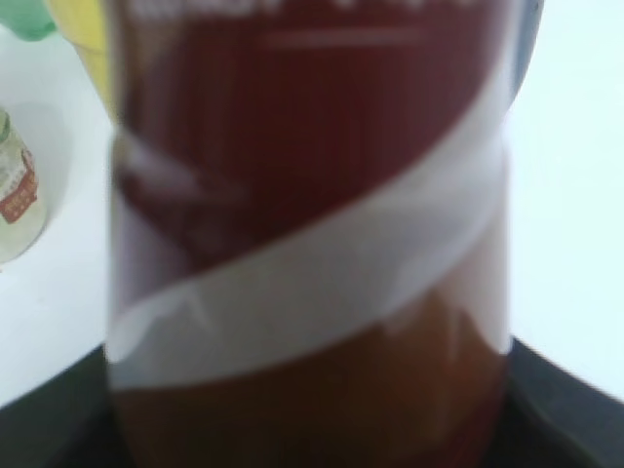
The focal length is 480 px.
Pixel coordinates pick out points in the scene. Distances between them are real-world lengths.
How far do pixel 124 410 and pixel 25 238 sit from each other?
12.9cm

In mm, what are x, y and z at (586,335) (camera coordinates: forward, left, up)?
(156, -88, -39)

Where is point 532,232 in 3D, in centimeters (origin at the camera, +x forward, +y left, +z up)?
(18.4, -8.4, -0.6)

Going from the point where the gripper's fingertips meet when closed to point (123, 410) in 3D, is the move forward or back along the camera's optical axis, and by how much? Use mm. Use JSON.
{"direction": "back", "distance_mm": 51}

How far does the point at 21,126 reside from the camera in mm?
226

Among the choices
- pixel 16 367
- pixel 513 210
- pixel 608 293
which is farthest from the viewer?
pixel 513 210

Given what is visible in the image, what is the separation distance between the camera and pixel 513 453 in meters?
0.064

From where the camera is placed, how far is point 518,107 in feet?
0.778

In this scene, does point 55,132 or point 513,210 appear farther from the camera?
point 55,132

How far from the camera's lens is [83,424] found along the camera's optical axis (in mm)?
64

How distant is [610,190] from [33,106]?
0.871ft

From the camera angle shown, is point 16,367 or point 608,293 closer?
point 16,367

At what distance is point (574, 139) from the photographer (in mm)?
221

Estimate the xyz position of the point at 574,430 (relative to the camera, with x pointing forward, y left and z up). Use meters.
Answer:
(0.061, -0.033, -0.027)

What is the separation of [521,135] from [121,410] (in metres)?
0.208

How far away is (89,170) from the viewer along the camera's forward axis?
0.670 ft

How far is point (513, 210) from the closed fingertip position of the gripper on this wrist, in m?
0.111

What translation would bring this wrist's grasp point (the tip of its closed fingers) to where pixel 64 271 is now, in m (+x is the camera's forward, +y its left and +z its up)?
(0.048, 0.086, 0.006)

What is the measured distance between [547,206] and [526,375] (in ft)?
0.441

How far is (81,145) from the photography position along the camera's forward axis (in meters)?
0.215

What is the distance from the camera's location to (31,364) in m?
0.147

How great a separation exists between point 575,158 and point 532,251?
6.2cm

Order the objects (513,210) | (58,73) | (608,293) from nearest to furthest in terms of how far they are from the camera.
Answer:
(608,293) < (513,210) < (58,73)

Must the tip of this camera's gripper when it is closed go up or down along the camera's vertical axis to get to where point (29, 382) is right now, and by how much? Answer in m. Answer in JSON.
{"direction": "down", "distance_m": 0.024}

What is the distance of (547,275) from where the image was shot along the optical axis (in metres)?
0.171

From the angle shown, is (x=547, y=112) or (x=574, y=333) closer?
(x=574, y=333)

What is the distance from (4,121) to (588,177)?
22.2 centimetres
